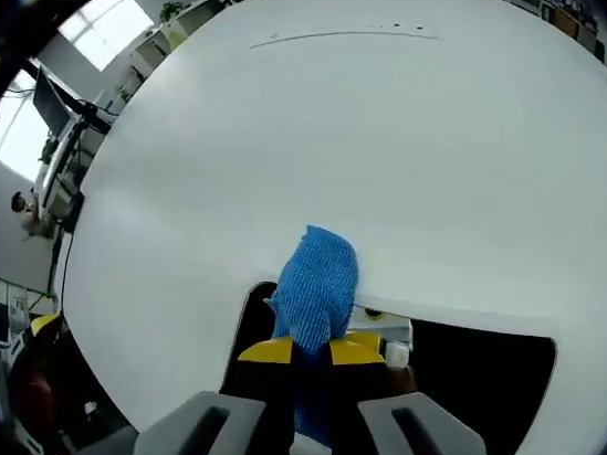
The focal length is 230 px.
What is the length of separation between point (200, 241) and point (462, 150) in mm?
221

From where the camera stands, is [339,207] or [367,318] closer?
[367,318]

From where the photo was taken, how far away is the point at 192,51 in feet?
1.37

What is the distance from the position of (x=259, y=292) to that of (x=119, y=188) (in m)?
0.30

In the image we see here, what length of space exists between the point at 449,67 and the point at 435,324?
25.3 cm

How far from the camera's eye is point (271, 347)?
90 mm

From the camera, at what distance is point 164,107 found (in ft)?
1.03

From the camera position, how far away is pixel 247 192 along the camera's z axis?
0.595ft

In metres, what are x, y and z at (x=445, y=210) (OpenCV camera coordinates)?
(0.092, -0.012, 0.131)

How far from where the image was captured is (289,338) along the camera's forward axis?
0.10 m

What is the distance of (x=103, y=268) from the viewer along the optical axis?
8.75 inches

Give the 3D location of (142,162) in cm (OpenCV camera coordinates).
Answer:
(-23.0, -9.5, 26.6)

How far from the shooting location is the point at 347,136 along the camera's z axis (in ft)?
0.56

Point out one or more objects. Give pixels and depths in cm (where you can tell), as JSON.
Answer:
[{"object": "mirror", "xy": [484, 373]}, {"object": "white table", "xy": [374, 133], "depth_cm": 16.6}, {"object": "blue cleaning cloth", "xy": [315, 285], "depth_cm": 10.9}]

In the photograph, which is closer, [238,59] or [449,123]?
[449,123]

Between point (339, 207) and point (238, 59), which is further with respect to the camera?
point (238, 59)

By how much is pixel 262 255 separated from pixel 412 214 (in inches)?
4.09

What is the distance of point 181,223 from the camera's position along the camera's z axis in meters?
0.19
